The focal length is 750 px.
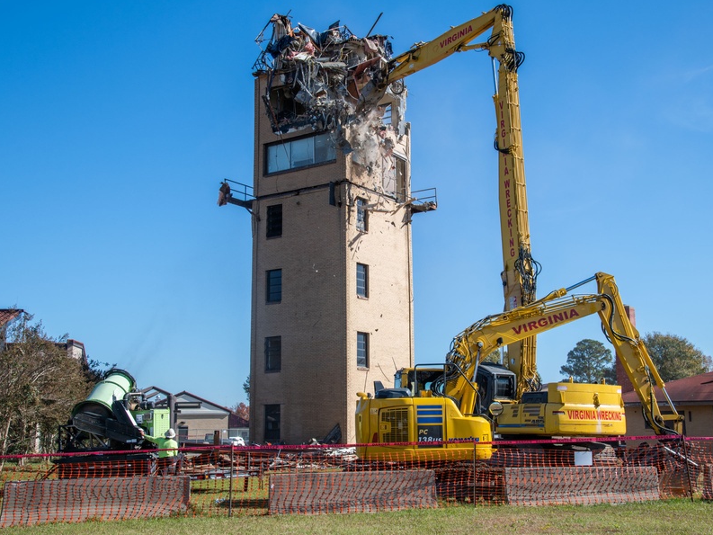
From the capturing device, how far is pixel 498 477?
49.6ft

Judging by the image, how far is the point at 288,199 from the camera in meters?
34.0

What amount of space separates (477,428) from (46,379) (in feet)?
53.6

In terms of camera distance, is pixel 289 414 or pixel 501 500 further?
pixel 289 414

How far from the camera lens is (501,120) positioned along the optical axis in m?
22.5

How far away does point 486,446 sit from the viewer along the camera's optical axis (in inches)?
647

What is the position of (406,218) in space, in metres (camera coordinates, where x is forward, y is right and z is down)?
(35.71, 2.39, -2.35)

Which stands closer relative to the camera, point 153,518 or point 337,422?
point 153,518

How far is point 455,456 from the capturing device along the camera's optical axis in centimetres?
1625

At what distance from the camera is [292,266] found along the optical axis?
33291 millimetres

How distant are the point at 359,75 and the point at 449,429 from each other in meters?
19.2

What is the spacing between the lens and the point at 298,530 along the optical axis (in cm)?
1165

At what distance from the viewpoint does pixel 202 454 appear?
21709 mm

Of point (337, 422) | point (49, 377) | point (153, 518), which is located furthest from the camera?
point (337, 422)

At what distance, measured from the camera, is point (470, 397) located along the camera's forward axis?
18.1 meters

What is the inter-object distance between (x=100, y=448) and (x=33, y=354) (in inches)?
288

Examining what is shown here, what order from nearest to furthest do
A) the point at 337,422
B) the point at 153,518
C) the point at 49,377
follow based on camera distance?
the point at 153,518 < the point at 49,377 < the point at 337,422

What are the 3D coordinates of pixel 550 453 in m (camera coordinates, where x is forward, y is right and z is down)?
(17.83, 4.60, 4.41)

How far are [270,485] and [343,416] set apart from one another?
17.2m

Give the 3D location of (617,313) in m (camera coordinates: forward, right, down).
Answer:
(18.47, 6.43, 1.13)

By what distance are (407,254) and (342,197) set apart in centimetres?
495

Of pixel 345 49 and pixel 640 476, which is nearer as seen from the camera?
pixel 640 476

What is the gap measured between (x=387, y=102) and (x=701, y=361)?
51.5 metres
